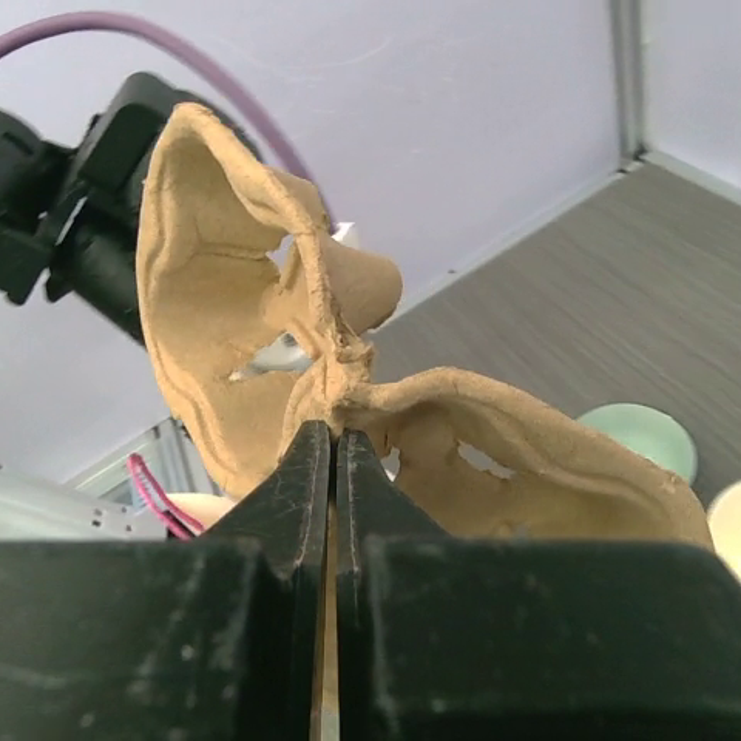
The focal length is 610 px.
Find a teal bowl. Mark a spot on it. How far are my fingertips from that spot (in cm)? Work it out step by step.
Where the fingertips would meet: pixel (333, 442), depth: about 14.9 cm
Teal bowl: pixel (646, 431), depth: about 54.7 cm
Forward = object depth - fingertip depth = 54.7 - 14.9 = 39.8 cm
Right of the fingertips: about 27.7 cm
Down from the fingertips: about 3.8 cm
Straight-line distance = sqrt(forward^2 + right^2 + down^2) = sqrt(39.8^2 + 27.7^2 + 3.8^2) = 48.6 cm
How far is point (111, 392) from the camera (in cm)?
80.2
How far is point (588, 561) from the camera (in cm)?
3.3
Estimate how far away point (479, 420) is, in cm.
14.3
